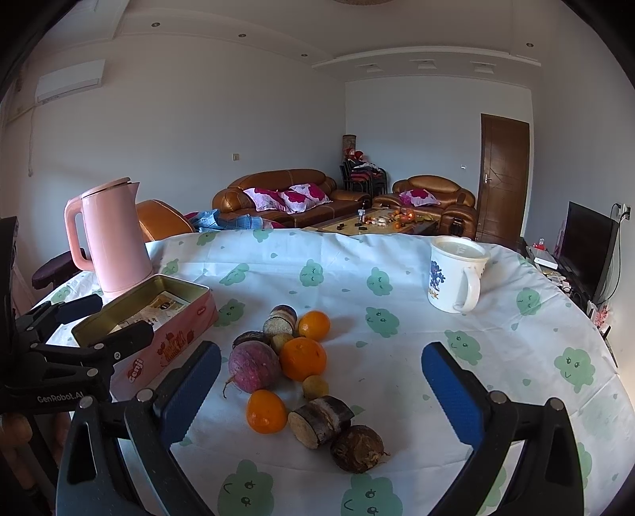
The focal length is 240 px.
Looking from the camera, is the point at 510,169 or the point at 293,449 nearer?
the point at 293,449

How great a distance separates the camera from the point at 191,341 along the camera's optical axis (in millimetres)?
277

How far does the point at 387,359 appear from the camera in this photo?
253mm

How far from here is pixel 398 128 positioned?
360.6 centimetres

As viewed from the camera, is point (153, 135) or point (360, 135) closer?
point (153, 135)

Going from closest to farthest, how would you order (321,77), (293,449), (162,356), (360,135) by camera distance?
(293,449) < (162,356) < (321,77) < (360,135)

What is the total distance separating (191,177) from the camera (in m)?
2.290

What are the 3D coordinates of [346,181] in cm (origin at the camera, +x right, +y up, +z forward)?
(44.9, 159.6, 401.7)

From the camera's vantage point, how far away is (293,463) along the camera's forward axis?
14.8 cm

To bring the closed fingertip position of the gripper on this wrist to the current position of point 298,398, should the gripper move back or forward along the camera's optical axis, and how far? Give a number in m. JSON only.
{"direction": "forward", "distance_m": 0.081}

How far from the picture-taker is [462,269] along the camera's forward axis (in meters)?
0.290

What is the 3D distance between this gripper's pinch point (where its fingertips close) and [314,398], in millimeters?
102

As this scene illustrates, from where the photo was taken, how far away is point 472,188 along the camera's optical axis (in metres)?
3.274

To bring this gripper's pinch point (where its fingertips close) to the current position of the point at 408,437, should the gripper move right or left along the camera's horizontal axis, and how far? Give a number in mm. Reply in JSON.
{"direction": "right", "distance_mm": 74}

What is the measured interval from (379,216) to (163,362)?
86.30 inches

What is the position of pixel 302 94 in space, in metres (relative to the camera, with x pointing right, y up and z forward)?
(-0.286, 2.882, 3.143)

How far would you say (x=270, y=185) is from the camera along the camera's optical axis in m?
2.877

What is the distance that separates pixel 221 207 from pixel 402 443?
8.910ft

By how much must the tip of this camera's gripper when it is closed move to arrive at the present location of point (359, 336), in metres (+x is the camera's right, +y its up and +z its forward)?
(0.047, -0.042, 0.162)

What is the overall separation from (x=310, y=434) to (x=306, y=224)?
246.9cm

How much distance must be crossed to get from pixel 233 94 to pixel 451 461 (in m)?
3.443

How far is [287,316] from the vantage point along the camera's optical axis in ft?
0.938

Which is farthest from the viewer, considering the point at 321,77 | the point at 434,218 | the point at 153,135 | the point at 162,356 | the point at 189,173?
the point at 321,77

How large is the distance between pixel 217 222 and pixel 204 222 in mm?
87

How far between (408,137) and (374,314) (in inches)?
169.80

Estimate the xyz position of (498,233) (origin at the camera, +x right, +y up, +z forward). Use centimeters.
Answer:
(298.8, 66.8, 325.0)

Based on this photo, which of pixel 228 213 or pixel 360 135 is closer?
pixel 228 213
